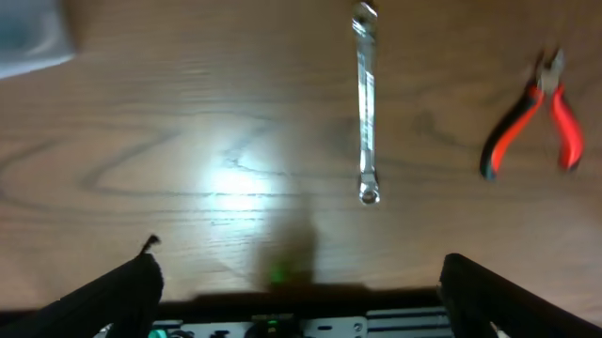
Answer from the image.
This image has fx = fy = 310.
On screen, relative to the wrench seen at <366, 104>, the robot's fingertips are lower.
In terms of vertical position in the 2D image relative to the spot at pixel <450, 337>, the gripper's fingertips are further up.
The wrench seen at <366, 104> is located 18 centimeters from the end effector's fingertips.
